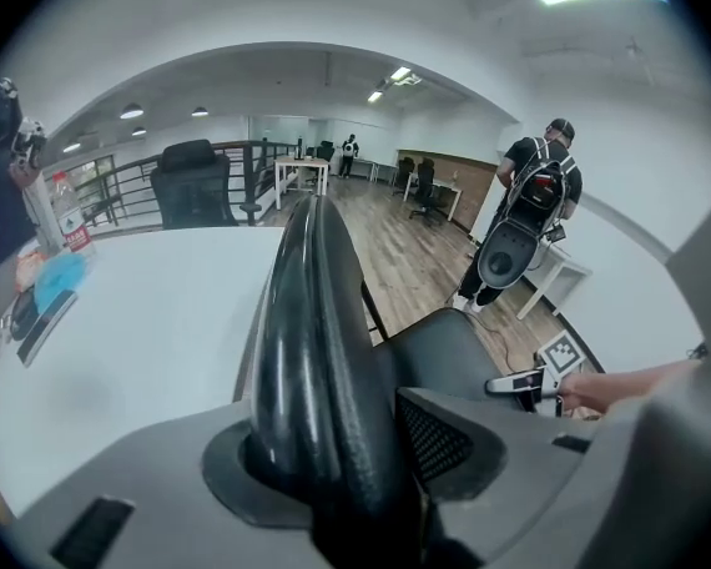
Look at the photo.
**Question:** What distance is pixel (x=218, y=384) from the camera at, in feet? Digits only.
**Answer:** 0.5

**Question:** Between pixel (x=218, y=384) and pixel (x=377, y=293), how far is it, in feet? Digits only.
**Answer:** 4.5

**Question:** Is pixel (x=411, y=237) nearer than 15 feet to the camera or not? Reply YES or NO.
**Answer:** YES

